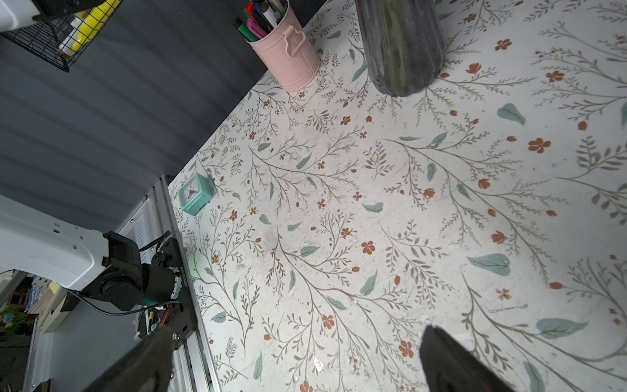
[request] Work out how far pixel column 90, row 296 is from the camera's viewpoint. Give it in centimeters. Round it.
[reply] About 34 centimeters from the camera.
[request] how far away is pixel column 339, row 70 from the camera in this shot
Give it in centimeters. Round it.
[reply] About 47 centimeters from the camera.
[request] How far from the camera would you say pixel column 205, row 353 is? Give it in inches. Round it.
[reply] 15 inches, roughly.
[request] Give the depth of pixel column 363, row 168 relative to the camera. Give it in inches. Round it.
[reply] Roughly 14 inches.
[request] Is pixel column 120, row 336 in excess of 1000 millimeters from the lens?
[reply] no
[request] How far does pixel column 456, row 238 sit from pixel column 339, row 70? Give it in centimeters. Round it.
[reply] That's roughly 34 centimeters.
